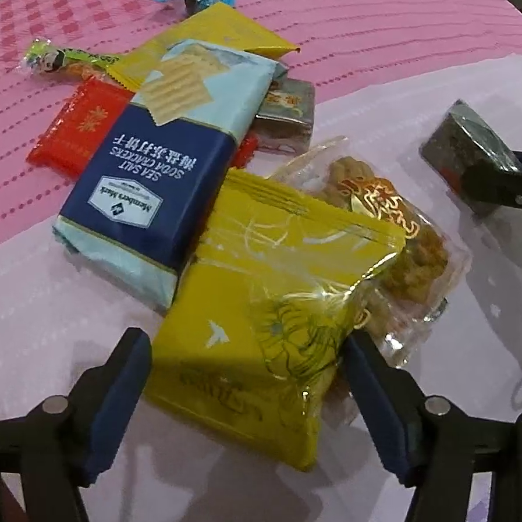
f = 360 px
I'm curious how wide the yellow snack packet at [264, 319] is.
Approx. 6.0 centimetres
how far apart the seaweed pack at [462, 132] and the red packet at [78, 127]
Approx. 20.1 centimetres
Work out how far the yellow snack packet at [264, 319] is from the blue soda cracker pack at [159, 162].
Approx. 7.3 centimetres
